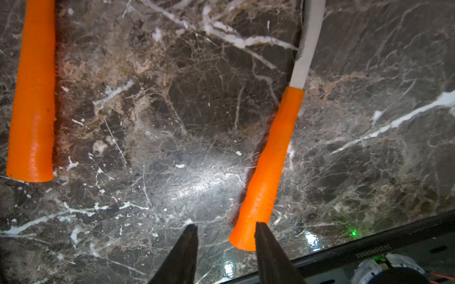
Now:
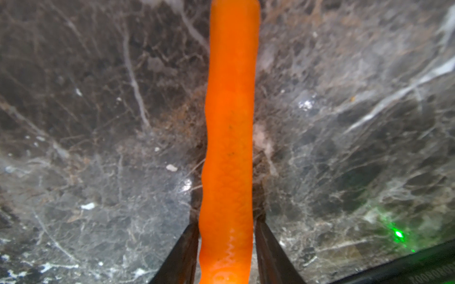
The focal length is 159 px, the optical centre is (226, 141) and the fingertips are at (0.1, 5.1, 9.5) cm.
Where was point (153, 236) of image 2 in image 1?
[210, 194]
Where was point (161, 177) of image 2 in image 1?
[231, 157]
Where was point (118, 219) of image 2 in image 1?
[194, 178]
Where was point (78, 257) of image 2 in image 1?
[152, 201]
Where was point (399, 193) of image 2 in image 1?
[353, 195]
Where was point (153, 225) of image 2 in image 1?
[213, 187]
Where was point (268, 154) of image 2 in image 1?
[290, 157]
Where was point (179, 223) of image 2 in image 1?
[229, 189]
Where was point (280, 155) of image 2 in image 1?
[297, 159]
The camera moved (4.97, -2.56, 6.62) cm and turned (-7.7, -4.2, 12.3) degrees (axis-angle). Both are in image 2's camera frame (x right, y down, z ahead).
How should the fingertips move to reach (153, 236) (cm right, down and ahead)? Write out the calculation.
Match in image 1: (210, 194)
Lens distortion: small
Without the rotation = (210, 194) rotated by (7.7, 4.2, -12.3) degrees = (231, 172)
Parallax in x = 231 − 153 = 78 px
Pixels from centre = 231 − 226 = 5 px
Depth = (focal length × move right − pixels from centre × move ahead) ÷ parallax = (159 × 4.97 − 5 × 6.62) ÷ 78 = (790.23 − 33.1) ÷ 78 = 757.13 ÷ 78 = 9.7 cm
Right of the camera ≈ -4.5 cm
Down from the camera ≈ 5.4 cm
Offset = (right, down, depth) − fingertips = (-4.5, 5.4, 9.7) − (0.1, 5.1, 9.5) = (-4.6, 0.3, 0.2) cm
Would the fingertips close on that exact spot? maybe
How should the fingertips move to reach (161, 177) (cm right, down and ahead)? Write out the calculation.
Match in image 1: (231, 157)
Lens distortion: small
Without the rotation = (231, 157) rotated by (7.7, 4.2, -12.3) degrees = (244, 133)
Parallax in x = 244 − 161 = 83 px
Pixels from centre = 244 − 226 = 18 px
Depth = (focal length × move right − pixels from centre × move ahead) ÷ parallax = (159 × 4.97 − 18 × 6.62) ÷ 83 = (790.23 − 119.16) ÷ 83 = 671.07 ÷ 83 = 8.1 cm
Right of the camera = (x − centre x) × depth ÷ focal length = (161 − 226) × 8.1 ÷ 159 = -3.3 cm
Down from the camera = (y − centre y) × depth ÷ focal length = (177 − 141) × 8.1 ÷ 159 = 1.8 cm
Offset = (right, down, depth) − fingertips = (-3.3, 1.8, 8.1) − (0.1, 5.1, 9.5) = (-3.4, -3.3, -1.4) cm
Would the fingertips close on that exact spot? no
